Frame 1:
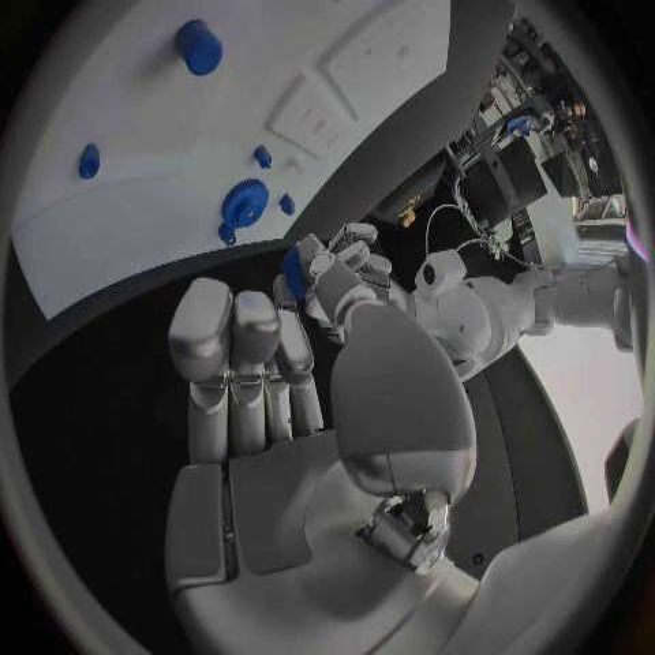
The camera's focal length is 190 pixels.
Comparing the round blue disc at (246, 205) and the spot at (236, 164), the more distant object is the round blue disc at (246, 205).
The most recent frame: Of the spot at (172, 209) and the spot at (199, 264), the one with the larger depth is the spot at (199, 264).
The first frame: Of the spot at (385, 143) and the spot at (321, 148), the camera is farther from the spot at (385, 143).
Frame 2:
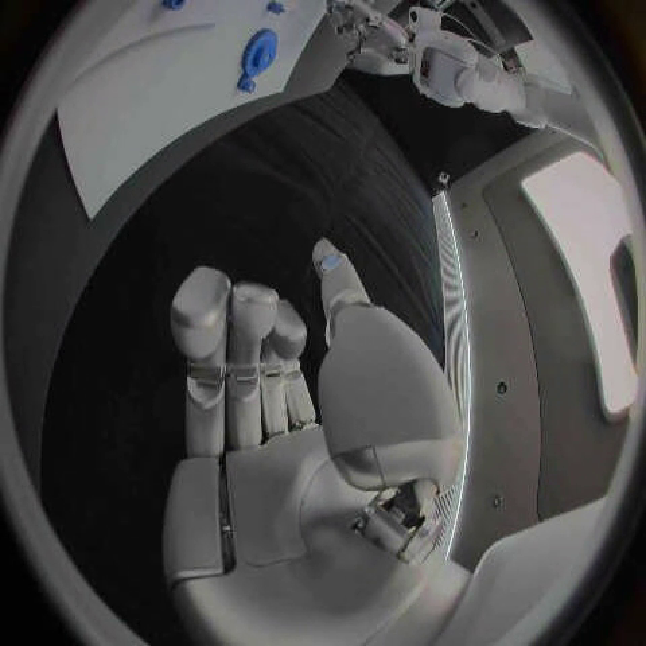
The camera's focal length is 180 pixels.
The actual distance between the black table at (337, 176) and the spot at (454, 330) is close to 158.3 cm.
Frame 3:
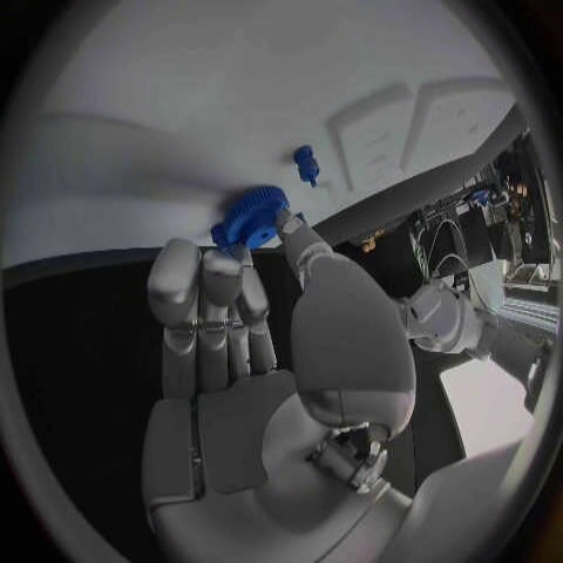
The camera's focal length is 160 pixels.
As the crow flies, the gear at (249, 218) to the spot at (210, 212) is 3.4 cm.
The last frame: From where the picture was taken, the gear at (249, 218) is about 11.9 cm away.
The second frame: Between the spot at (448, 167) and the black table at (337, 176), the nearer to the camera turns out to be the black table at (337, 176).
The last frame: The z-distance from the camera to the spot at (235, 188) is 10.4 cm.
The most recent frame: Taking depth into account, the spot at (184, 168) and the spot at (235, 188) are 4.1 cm apart.
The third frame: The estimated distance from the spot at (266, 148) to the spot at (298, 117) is 2.3 cm.
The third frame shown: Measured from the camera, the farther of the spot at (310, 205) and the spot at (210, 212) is the spot at (310, 205).
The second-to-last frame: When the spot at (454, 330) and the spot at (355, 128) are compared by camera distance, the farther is the spot at (454, 330).
